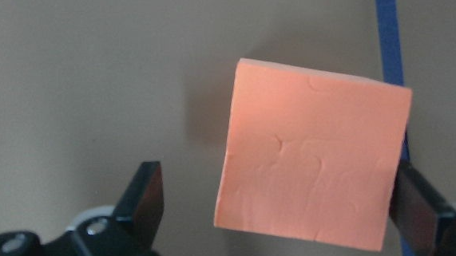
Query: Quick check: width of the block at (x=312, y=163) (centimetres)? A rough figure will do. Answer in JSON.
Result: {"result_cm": 6}
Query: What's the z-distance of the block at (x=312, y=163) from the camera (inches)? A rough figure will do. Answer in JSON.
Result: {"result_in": 5}
